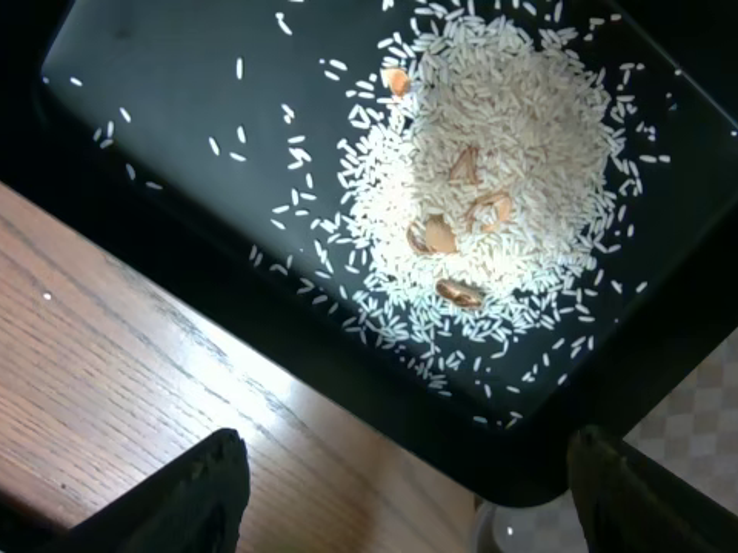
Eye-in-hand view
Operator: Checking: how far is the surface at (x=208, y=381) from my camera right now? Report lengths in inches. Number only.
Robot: 9.3
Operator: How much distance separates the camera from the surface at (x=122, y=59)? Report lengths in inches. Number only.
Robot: 7.6
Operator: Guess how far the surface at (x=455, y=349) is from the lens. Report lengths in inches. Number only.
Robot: 8.7
